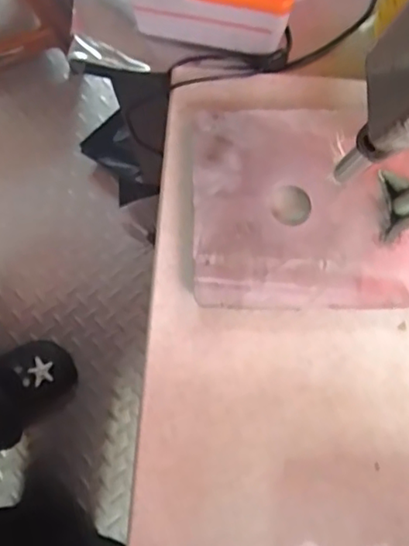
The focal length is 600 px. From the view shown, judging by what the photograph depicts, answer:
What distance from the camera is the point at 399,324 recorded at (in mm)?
467

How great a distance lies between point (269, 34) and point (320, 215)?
14.1 centimetres

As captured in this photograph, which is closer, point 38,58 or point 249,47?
point 249,47

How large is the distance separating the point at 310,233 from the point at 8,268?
3.038ft

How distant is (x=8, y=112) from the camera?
1262 millimetres

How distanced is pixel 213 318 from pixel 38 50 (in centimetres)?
92.9

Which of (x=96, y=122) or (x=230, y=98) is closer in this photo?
(x=230, y=98)

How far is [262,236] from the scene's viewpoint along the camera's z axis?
452 millimetres

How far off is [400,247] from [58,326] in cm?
91.2

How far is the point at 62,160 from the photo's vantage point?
3.997 feet

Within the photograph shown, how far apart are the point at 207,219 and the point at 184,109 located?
0.091 meters

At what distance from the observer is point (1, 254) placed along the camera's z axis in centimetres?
124.9

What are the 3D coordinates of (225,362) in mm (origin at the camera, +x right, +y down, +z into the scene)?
(15, 65, 464)

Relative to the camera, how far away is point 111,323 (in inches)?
48.45

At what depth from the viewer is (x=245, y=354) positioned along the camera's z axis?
1.520 feet

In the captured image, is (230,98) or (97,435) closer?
(230,98)

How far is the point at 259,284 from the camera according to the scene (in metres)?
0.450

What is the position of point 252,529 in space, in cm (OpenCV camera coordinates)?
(3.3, 17.9, 46.1)

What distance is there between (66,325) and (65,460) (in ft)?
0.844

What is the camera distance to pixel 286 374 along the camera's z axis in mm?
461

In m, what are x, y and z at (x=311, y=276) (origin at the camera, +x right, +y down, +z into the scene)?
(0.078, 0.001, 0.455)
